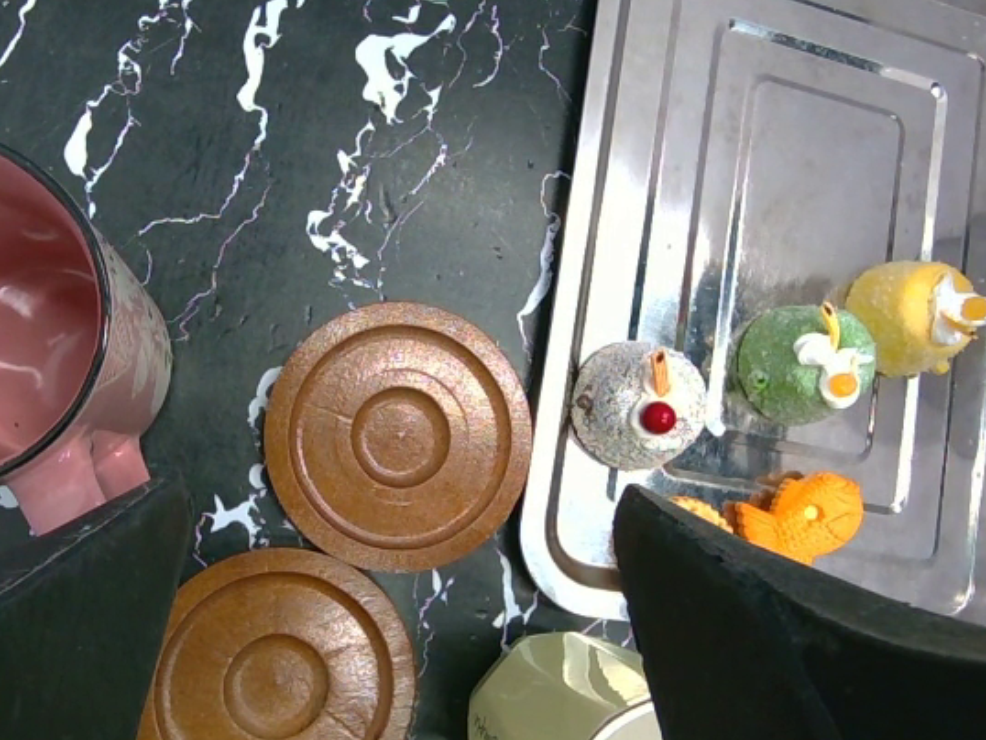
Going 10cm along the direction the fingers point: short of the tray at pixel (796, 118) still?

yes

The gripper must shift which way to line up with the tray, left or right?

Should be right.

